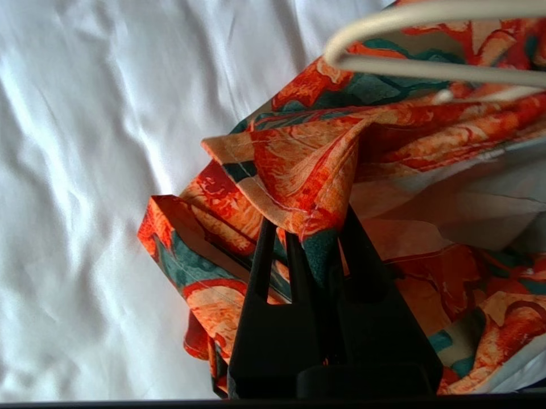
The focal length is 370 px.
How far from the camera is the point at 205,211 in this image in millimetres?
221

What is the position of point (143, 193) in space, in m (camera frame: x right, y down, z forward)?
(-0.085, -0.007, 0.241)

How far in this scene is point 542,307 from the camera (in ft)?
1.016

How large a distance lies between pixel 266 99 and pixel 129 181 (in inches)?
4.17

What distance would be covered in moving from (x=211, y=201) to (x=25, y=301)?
0.448 ft

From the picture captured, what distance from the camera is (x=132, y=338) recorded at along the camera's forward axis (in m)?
0.250

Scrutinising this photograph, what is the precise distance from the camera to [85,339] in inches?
9.55

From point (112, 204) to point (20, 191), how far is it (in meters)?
0.053

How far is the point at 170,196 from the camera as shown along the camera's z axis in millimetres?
219

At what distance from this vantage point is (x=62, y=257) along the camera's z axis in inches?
9.21

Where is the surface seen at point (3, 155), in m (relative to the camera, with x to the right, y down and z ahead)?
(-0.162, -0.029, 0.220)

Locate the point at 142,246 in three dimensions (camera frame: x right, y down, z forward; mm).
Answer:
(-87, 28, 246)

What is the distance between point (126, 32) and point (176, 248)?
13.9 centimetres

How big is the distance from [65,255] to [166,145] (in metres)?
0.096

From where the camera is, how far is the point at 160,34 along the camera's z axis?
0.766ft

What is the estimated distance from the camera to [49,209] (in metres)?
0.229

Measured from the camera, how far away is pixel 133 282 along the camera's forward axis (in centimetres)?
24.7

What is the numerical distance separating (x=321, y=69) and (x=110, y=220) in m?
0.165
